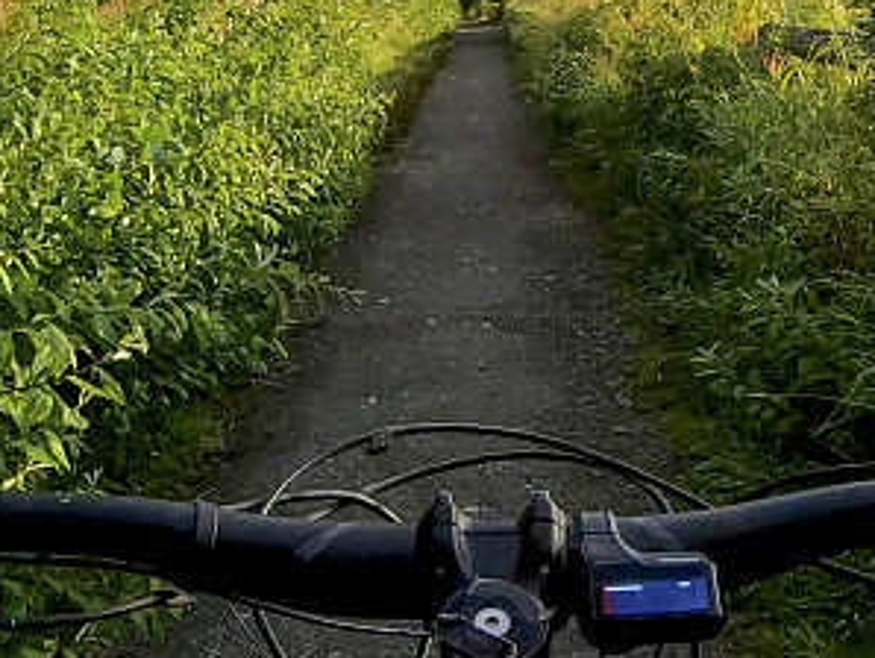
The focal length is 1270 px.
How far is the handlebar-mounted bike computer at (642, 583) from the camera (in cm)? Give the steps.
Edges: (579, 597), (723, 597)
True size ≈ 11.5 cm
Apparent size = 723 − 579 = 144 px
Depth = focal length × true size / apparent size = 1270 × 11.5 / 144 = 101.4 cm
